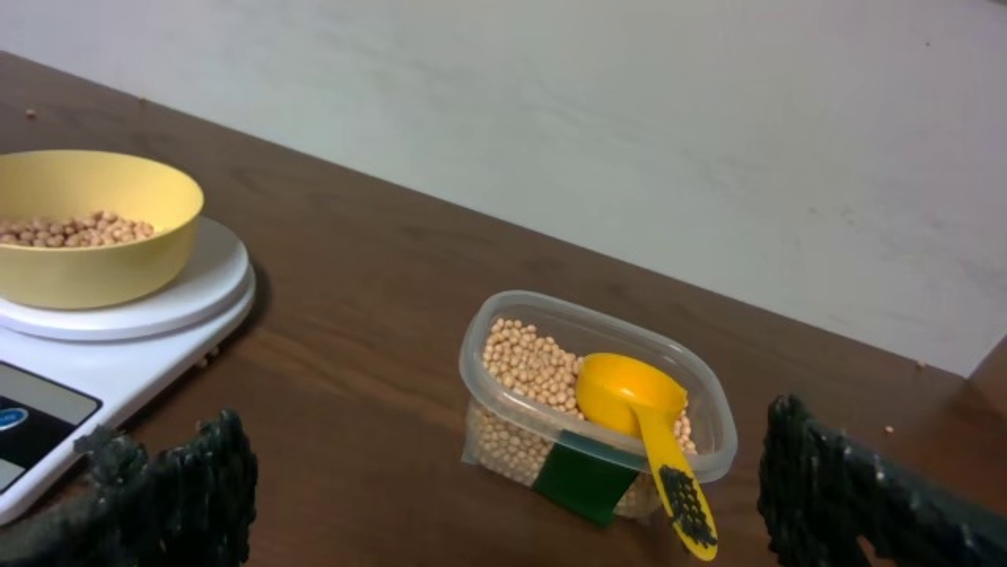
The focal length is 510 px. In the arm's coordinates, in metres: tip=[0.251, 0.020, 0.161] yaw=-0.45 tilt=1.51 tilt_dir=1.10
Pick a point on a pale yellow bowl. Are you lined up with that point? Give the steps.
Pale yellow bowl: at (60, 183)
Where the gripper would land, going straight down: below the picture
Error right in the picture ≈ -0.255 m
Error up in the picture ≈ 0.232 m
Picture right, in the arm's axes = (cos(yaw), sin(yaw)) = (cos(-0.45), sin(-0.45)) = (0.900, -0.435)
Picture up, in the arm's axes = (-sin(yaw), cos(yaw)) = (0.435, 0.900)
Move = error right × picture right + error up × picture up = -0.255 × (0.900, -0.435) + 0.232 × (0.435, 0.900) = (-0.129, 0.320) m
New position = tip + move = (0.251, 0.020) + (-0.129, 0.320) = (0.122, 0.340) m
Distance to move = √((-0.129)² + 0.320²) = 0.345 m
Lined up (within 0.02 m)? 0.345 ≥ 0.02, so no
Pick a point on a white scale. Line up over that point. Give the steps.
White scale: at (88, 361)
Where the gripper would land, going straight down: below the picture
Error right in the picture ≈ -0.184 m
Error up in the picture ≈ 0.144 m
Picture right, in the arm's axes = (cos(yaw), sin(yaw)) = (cos(-0.45), sin(-0.45)) = (0.900, -0.435)
Picture up, in the arm's axes = (-sin(yaw), cos(yaw)) = (0.435, 0.900)
Move = error right × picture right + error up × picture up = -0.184 × (0.900, -0.435) + 0.144 × (0.435, 0.900) = (-0.103, 0.210) m
New position = tip + move = (0.251, 0.020) + (-0.103, 0.210) = (0.148, 0.230) m
Distance to move = √((-0.103)² + 0.210²) = 0.234 m
Already lined up (within 0.02 m)? 0.234 ≥ 0.02, so no
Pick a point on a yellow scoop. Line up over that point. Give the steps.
Yellow scoop: at (631, 399)
Where the gripper would land, going straight down: below the picture
Error right in the picture ≈ 0.105 m
Error up in the picture ≈ 0.160 m
Picture right, in the arm's axes = (cos(yaw), sin(yaw)) = (cos(-0.45), sin(-0.45)) = (0.900, -0.435)
Picture up, in the arm's axes = (-sin(yaw), cos(yaw)) = (0.435, 0.900)
Move = error right × picture right + error up × picture up = 0.105 × (0.900, -0.435) + 0.160 × (0.435, 0.900) = (0.164, 0.098) m
New position = tip + move = (0.251, 0.020) + (0.164, 0.098) = (0.415, 0.118) m
Distance to move = √(0.164² + 0.098²) = 0.191 m
Already lined up (within 0.02 m)? 0.191 ≥ 0.02, so no
